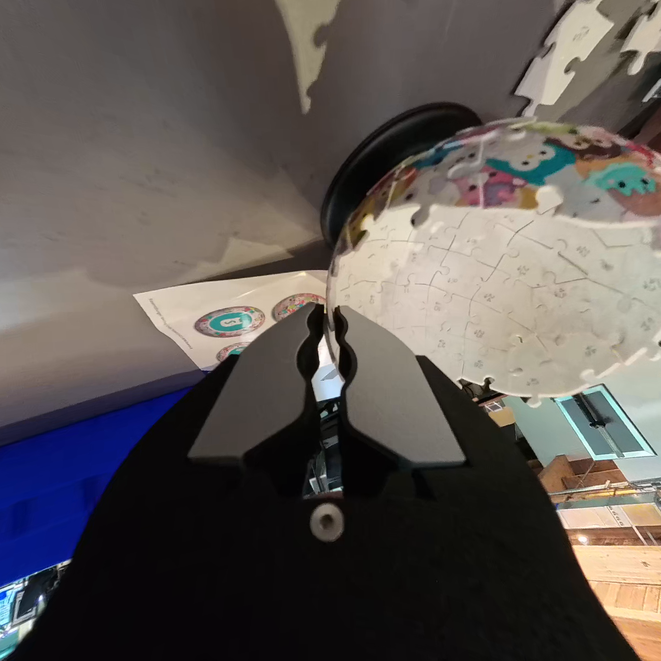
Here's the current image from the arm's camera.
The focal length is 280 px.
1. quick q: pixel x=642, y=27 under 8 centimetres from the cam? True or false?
False
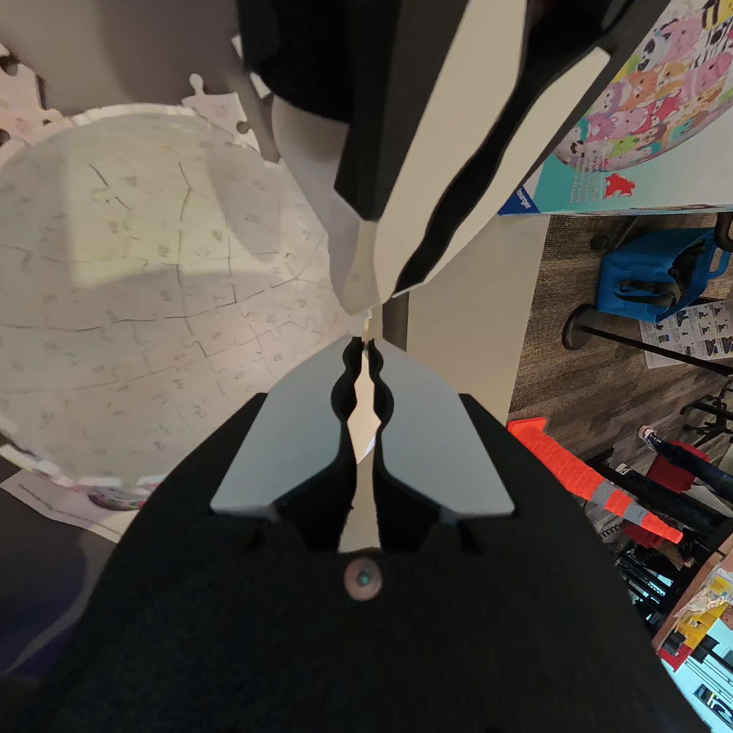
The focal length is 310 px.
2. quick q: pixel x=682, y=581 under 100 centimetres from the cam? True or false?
False
